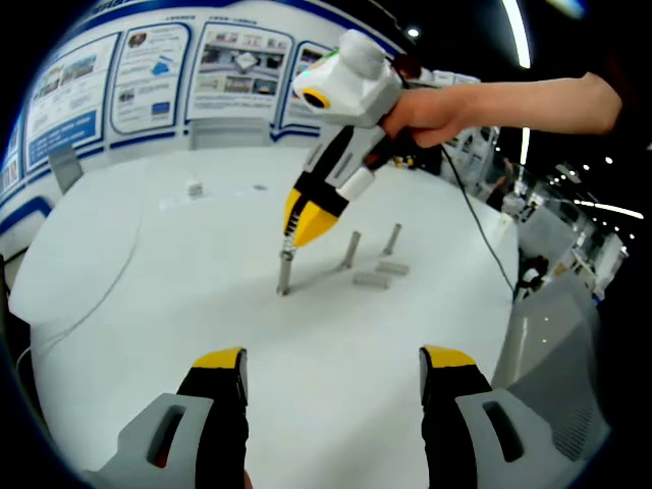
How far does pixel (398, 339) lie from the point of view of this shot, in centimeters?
approximately 22.9 centimeters
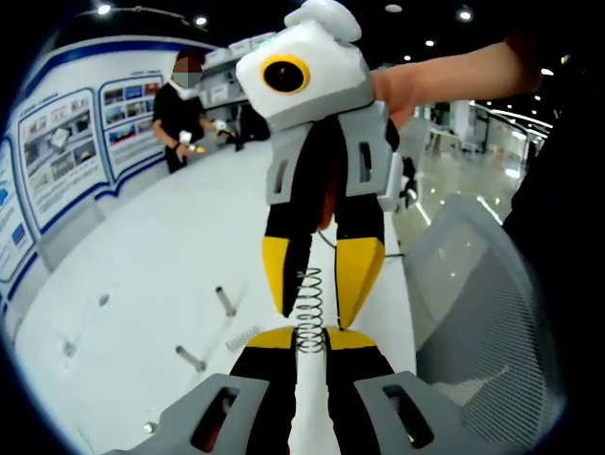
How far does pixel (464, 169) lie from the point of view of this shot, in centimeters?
approximately 336.7 centimeters
